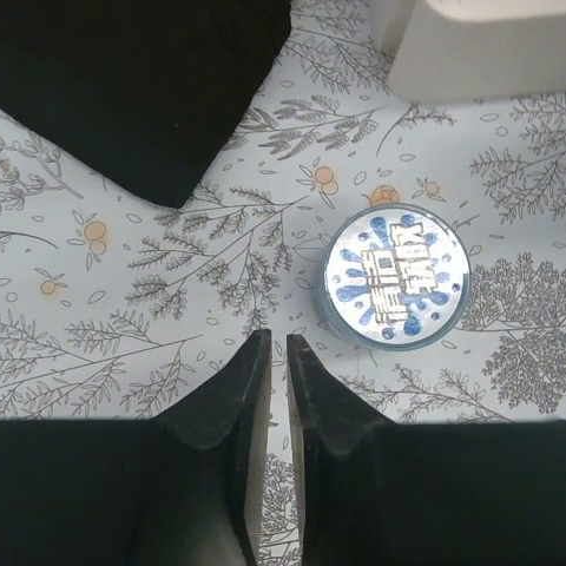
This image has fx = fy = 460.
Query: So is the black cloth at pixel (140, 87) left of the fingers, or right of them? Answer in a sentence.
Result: In this image, the black cloth at pixel (140, 87) sits on the gripper's left.
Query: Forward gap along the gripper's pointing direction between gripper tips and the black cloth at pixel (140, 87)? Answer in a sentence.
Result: Measured along the approach axis, the fingertips are short of the black cloth at pixel (140, 87) by 7 in.
